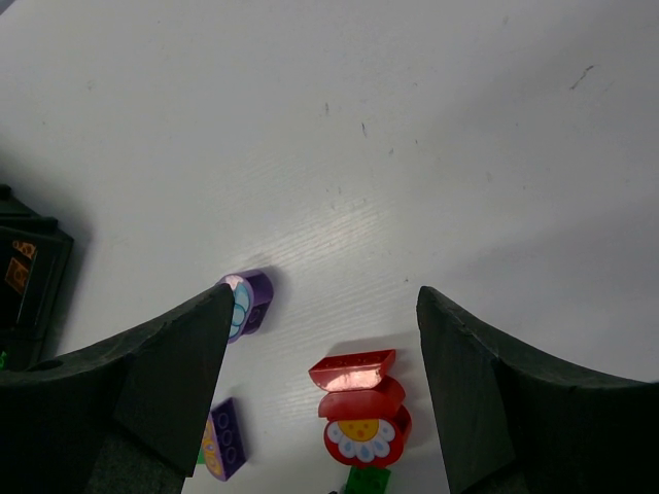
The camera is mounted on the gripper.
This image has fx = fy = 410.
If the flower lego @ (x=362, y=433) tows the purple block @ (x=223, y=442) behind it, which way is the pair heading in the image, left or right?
right

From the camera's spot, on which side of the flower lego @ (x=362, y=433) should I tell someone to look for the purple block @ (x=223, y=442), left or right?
left

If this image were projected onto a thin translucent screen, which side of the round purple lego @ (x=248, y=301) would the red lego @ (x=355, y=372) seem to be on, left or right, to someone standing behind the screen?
left

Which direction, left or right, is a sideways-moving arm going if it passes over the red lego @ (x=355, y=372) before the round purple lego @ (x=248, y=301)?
left

